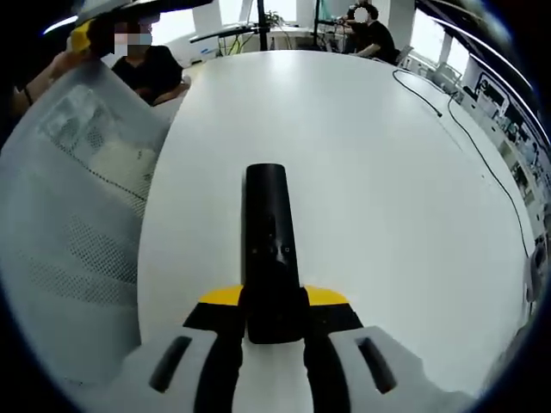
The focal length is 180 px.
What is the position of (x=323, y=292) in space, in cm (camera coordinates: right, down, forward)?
(2.8, 4.9, 9.3)

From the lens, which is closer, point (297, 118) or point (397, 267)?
point (397, 267)

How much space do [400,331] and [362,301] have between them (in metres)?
0.052

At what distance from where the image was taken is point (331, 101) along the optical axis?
0.261m

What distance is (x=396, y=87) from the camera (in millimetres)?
347

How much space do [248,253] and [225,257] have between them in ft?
0.088

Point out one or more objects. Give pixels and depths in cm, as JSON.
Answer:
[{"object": "white table", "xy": [371, 171], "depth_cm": 18.0}, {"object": "black remote control", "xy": [267, 233], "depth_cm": 13.1}]

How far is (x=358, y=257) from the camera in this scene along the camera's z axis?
13.5 cm

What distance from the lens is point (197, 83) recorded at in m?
0.349

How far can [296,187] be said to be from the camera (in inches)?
6.78

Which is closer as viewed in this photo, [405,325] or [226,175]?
[405,325]

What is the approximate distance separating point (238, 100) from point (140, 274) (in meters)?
0.294

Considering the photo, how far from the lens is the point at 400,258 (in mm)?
130

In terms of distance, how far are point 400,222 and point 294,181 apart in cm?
11.7

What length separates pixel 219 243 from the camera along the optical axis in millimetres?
146

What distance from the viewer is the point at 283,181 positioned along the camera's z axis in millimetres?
158

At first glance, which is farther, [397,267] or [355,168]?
[355,168]

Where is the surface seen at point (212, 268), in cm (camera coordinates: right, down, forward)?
(-5.0, 5.1, 13.6)
